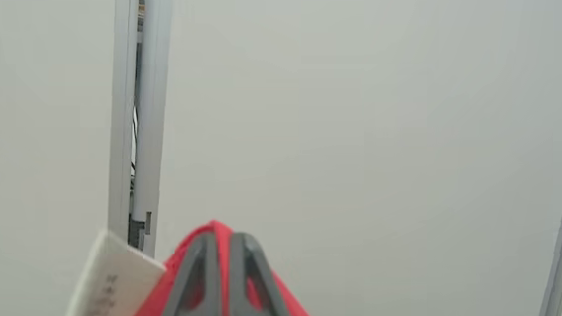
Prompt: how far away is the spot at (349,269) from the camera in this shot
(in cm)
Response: 92.4

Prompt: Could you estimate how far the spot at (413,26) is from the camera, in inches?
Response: 36.6

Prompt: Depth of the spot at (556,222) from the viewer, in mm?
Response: 1251

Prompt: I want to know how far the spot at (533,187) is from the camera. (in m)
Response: 1.177

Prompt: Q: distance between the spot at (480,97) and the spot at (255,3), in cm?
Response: 53.5

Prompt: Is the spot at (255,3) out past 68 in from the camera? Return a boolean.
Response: False

